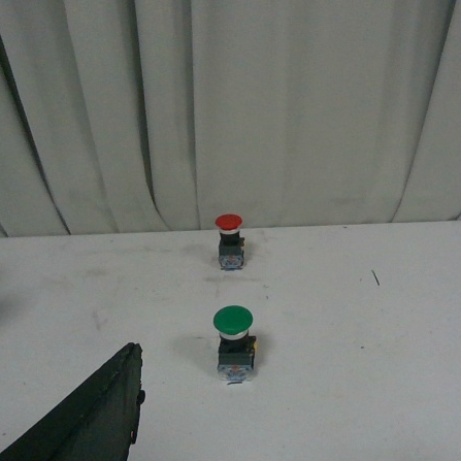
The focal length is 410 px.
[request] Project the fingertip-to-green button vector onto the approach axis: how long is it? Tell me briefly.
[reply] 23.0 cm along the approach axis.
[request] How far left or right of the fingertips is the green button? Tell me briefly.
[reply] Best guess: 3.4 cm left.
